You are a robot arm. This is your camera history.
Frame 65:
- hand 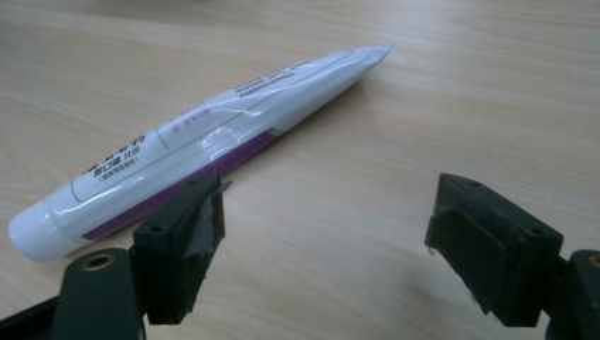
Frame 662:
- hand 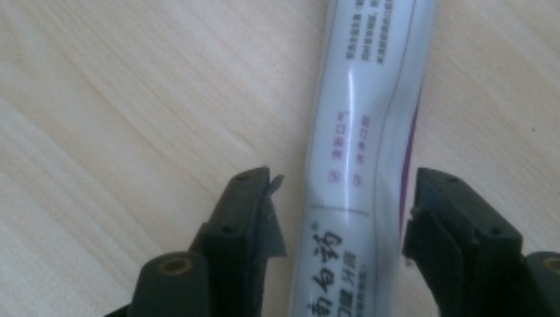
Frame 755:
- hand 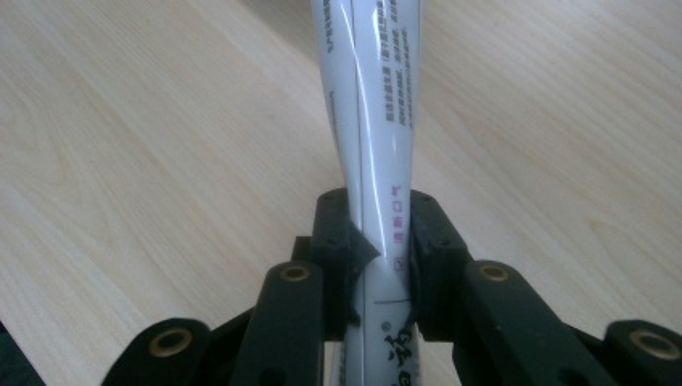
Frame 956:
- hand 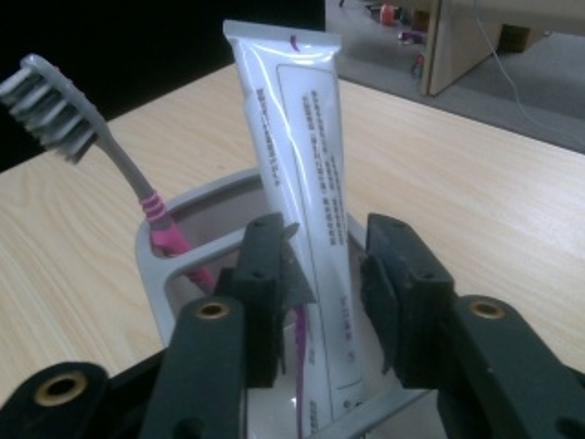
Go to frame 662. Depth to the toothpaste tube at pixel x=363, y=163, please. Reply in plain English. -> About 0.107 metres.
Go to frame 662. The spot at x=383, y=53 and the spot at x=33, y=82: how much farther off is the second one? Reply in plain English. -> That's about 0.025 metres.
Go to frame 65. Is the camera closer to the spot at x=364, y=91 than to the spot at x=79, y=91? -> Yes.
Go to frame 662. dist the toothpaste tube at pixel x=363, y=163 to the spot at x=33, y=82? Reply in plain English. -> Estimated: 0.109 metres.
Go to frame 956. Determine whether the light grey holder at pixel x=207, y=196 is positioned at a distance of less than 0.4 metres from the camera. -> Yes.
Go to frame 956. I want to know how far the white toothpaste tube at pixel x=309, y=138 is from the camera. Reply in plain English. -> The white toothpaste tube at pixel x=309, y=138 sits about 0.109 metres away.
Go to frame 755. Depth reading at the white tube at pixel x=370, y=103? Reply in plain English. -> 0.086 metres, roughly.
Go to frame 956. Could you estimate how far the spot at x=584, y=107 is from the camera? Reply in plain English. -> It's 1.556 metres away.
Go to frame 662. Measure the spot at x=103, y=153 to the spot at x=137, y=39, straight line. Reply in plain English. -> Estimated: 0.040 metres.
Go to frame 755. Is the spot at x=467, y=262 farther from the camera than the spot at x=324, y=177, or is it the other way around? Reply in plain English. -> The spot at x=324, y=177 lies farther out.
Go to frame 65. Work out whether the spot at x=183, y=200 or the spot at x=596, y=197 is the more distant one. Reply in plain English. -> The spot at x=596, y=197 is deeper.
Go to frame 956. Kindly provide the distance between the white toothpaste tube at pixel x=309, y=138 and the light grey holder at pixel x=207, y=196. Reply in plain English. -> Somewhere around 0.067 metres.
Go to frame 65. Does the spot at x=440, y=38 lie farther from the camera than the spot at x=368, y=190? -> Yes.
